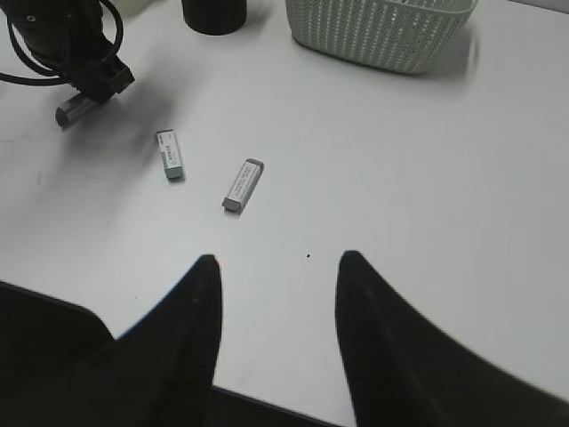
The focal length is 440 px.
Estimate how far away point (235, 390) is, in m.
0.297
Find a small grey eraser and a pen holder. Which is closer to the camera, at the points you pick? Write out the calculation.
Small grey eraser: pixel (74, 108), depth ~ 40.3 cm
Pen holder: pixel (214, 14), depth ~ 49.0 cm
Depths: 40.3 < 49.0
Closer: small grey eraser
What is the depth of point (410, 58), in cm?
46.4
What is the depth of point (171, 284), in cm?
33.6
